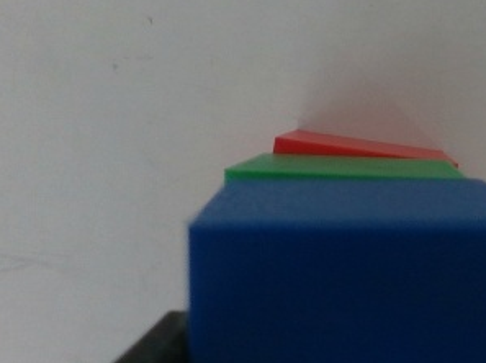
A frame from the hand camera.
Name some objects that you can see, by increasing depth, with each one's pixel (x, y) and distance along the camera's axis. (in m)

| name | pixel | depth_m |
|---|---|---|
| green block | [265, 165] | 0.203 |
| red block | [303, 143] | 0.237 |

